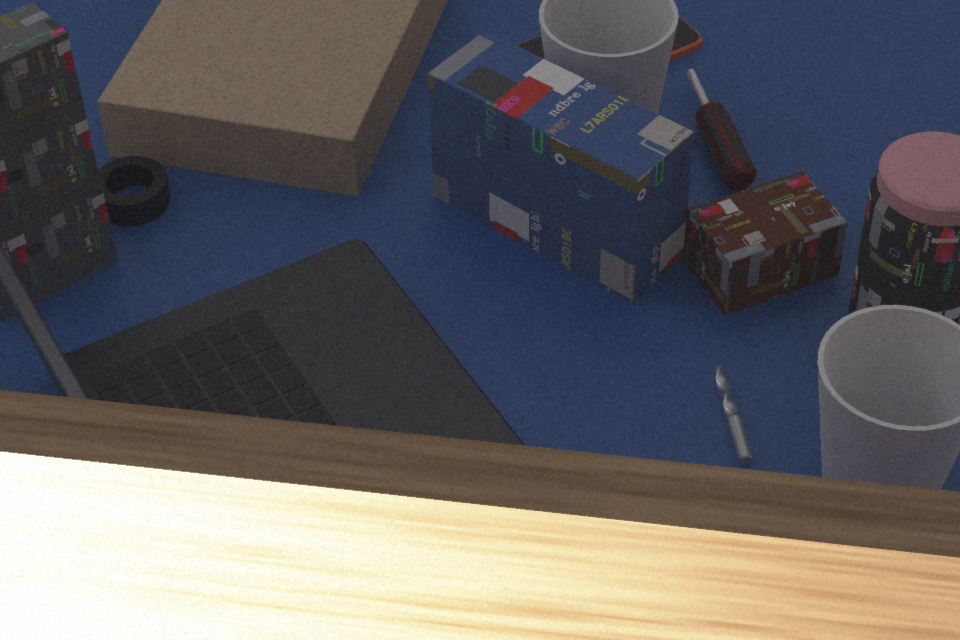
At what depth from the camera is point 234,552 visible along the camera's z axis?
18.62 inches

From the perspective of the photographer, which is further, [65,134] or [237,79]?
[237,79]

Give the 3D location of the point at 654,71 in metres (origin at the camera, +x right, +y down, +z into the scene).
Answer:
(0.112, -0.160, 1.183)

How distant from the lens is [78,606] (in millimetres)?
502

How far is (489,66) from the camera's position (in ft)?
3.818

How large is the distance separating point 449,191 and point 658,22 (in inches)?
6.98

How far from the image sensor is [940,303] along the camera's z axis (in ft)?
3.531

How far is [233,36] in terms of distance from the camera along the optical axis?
128.2 centimetres

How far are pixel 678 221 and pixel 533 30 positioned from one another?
26.8 cm

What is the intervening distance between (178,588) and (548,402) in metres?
0.628

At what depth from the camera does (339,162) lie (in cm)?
121.8

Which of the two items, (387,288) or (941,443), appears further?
(387,288)

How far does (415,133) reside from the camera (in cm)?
128.2

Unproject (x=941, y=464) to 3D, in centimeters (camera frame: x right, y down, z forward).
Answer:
(24.8, 7.8, 98.9)

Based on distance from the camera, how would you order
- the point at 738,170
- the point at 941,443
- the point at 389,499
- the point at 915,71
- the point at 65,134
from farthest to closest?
the point at 915,71, the point at 738,170, the point at 65,134, the point at 941,443, the point at 389,499

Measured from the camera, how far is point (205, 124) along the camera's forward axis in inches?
48.24

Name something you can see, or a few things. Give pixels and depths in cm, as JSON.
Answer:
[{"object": "screwdriver", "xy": [722, 140], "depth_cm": 123.7}]

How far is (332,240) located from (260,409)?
0.534 feet
